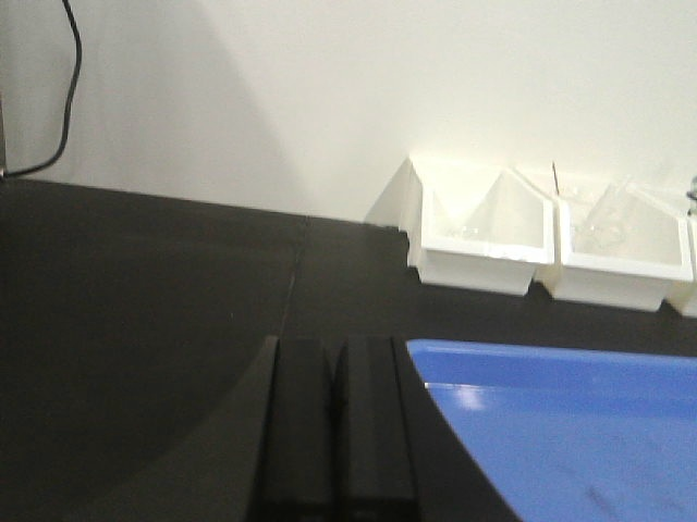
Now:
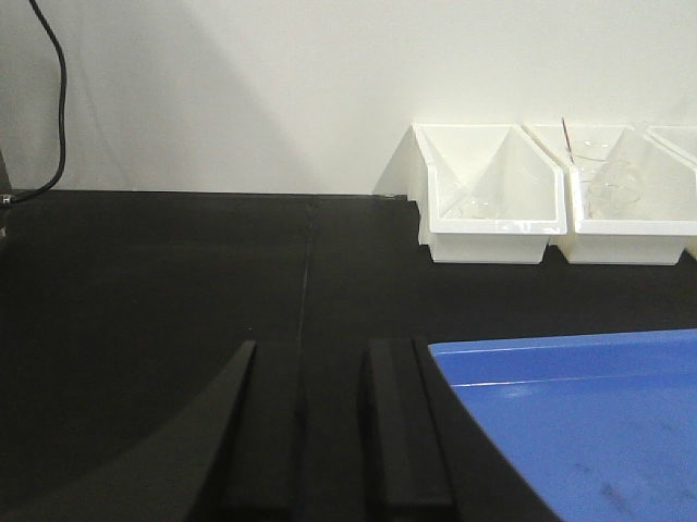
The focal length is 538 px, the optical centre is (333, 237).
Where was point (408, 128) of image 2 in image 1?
[405, 160]
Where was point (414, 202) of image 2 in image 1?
[404, 233]
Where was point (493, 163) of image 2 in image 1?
[484, 202]
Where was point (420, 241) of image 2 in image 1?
[409, 264]
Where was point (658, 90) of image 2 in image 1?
[643, 151]
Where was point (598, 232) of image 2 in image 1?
[584, 265]
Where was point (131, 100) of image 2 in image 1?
[139, 100]
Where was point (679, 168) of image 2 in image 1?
[662, 216]
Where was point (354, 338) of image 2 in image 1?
[338, 336]
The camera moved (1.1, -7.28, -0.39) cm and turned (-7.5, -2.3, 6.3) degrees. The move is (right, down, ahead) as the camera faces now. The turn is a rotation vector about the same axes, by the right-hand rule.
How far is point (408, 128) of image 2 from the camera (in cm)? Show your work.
In image 1: (405, 160)
Lens distortion: small
Corrected for the turn = (405, 160) rotated by (7.5, 2.3, -6.3) degrees = (416, 77)
Disparity in y = 77 − 128 = -51 px
Pixels from centre = 77 − 237 = -160 px
Depth = (focal length × move down − pixels from centre × move ahead) ÷ disparity = (538 × (-7.28) − (-160) × (-0.39)) ÷ (-51) = (-3916.64 − 62.4) ÷ (-51) = -3979.04 ÷ (-51) = 78.0 cm
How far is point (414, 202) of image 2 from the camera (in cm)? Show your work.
In image 1: (404, 233)
Lens distortion: small
Corrected for the turn = (404, 233) rotated by (7.5, 2.3, -6.3) degrees = (422, 153)
Disparity in y = 153 − 202 = -49 px
Pixels from centre = 153 − 237 = -84 px
Depth = (focal length × move down − pixels from centre × move ahead) ÷ disparity = (538 × (-7.28) − (-84) × (-0.39)) ÷ (-49) = (-3916.64 − 32.76) ÷ (-49) = -3949.4 ÷ (-49) = 80.6 cm
